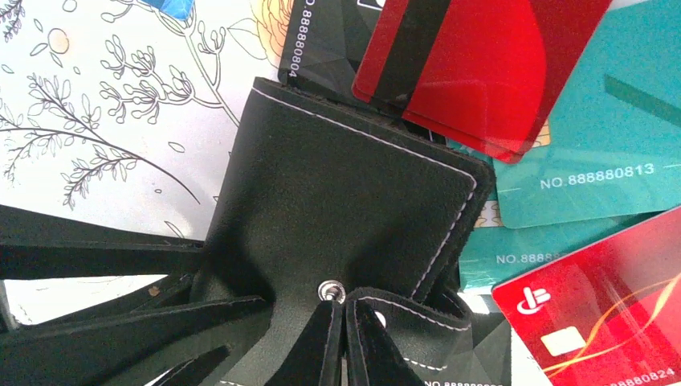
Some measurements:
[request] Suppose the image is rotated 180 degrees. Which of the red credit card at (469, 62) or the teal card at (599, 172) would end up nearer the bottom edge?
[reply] the red credit card
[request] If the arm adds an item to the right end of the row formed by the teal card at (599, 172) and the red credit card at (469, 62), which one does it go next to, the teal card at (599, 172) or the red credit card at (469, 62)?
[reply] the teal card
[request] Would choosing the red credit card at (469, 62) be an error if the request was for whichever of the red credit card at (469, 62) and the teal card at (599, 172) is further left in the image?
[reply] no
